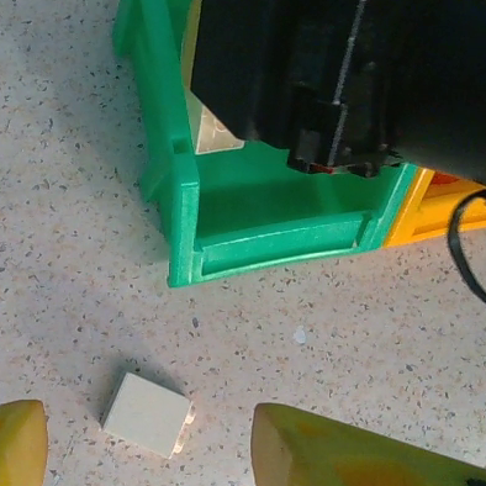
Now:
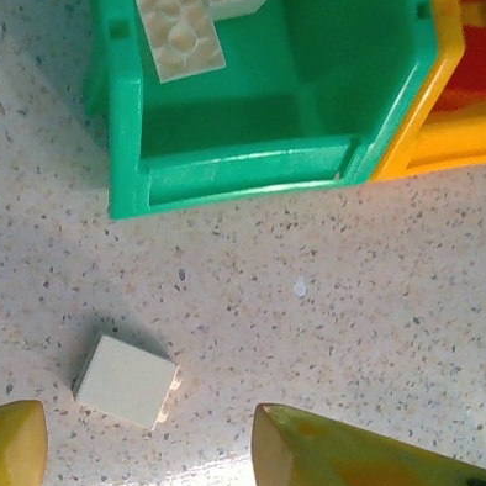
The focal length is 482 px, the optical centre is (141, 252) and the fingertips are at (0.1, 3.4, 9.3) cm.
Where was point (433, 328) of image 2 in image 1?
[426, 375]
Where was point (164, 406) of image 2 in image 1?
[179, 438]
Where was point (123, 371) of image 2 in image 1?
[144, 406]
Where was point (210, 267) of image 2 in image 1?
[219, 316]
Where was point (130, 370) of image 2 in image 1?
[150, 405]
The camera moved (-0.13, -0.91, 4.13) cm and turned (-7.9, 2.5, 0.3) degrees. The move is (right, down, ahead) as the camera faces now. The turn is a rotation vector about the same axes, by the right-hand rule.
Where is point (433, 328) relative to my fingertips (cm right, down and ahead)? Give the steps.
In image 1: (426, 375)
Lens distortion: small
With the camera's turn undone = (426, 375) rotated by (7.9, -2.5, -0.3) degrees = (392, 303)
Shift in x = 392 - 433 = -41 px
Pixels from centre = 392 - 141 = 251 px
Depth = (focal length · move right - pixels from centre · move ahead) / shift = (482 · (-0.13) - 251 · 4.13) / (-41) = (-62.66 - 1036.63) / (-41) = -1099.29 / (-41) = 26.8 cm
Right of the camera ≈ 16.4 cm
Down from the camera ≈ 4.3 cm
From the fingertips = (right, down, depth) - fingertips = (16.4, 4.3, 26.8) - (0.1, 3.4, 9.3) = (16.3, 0.9, 17.5) cm
Between the fingers? no
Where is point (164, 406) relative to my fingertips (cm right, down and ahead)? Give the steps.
In image 1: (179, 438)
Lens distortion: small
With the camera's turn undone = (179, 438) rotated by (7.9, -2.5, -0.3) degrees = (157, 365)
Shift in y = 365 - 406 = -41 px
Pixels from centre = 365 - 252 = 113 px
Depth = (focal length · move down - pixels from centre · move ahead) / shift = (482 · (-0.91) - 113 · 4.13) / (-41) = (-438.62 - 466.69) / (-41) = -905.31 / (-41) = 22.1 cm
Right of the camera = (x - centre x) · depth / focal length = (164 - 141) · 22.1 / 482 = 1.1 cm
Down from the camera = (y - centre y) · depth / focal length = (406 - 252) · 22.1 / 482 = 7.1 cm
From the fingertips = (right, down, depth) - fingertips = (1.1, 7.1, 22.1) - (0.1, 3.4, 9.3) = (1.0, 3.7, 12.8) cm
Between the fingers? no
